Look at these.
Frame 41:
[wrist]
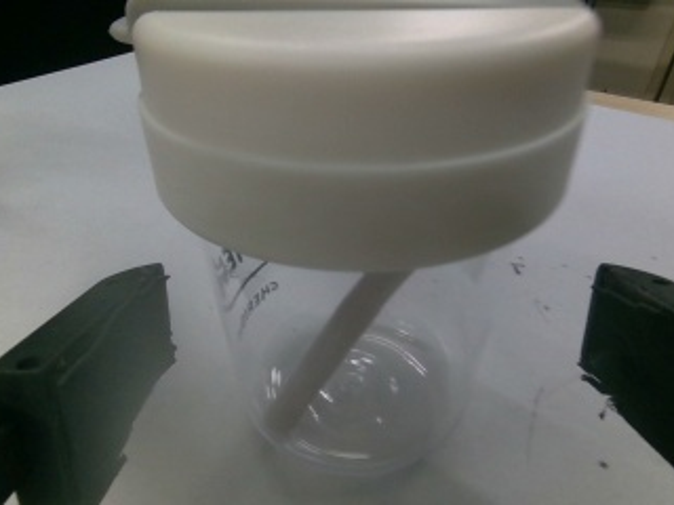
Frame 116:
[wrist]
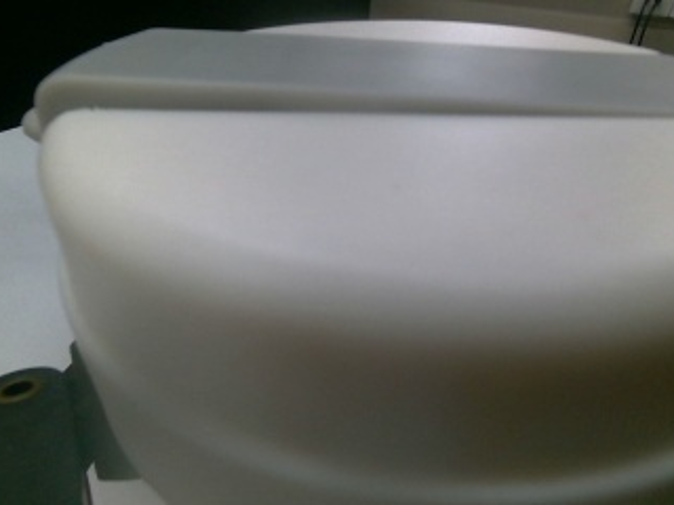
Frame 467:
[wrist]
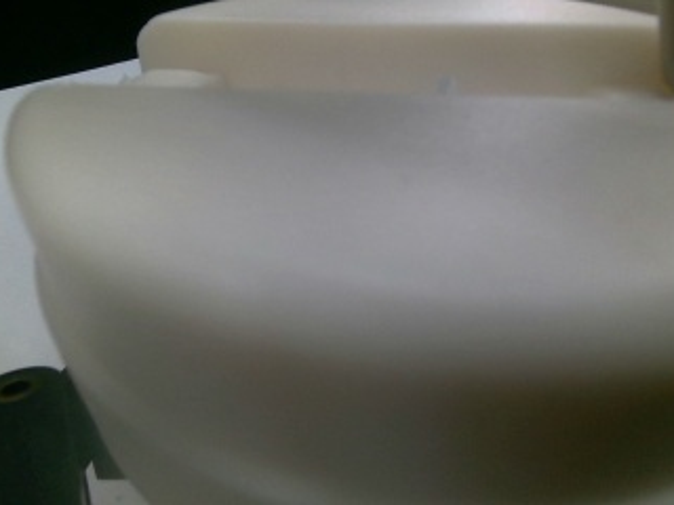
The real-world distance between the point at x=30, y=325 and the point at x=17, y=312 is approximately 1 cm.
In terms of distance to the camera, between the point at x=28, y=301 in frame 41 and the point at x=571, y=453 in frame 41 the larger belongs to the point at x=28, y=301 in frame 41.
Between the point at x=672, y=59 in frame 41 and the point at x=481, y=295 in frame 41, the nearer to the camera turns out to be the point at x=481, y=295 in frame 41.
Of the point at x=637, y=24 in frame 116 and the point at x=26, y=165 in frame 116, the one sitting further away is the point at x=637, y=24 in frame 116.
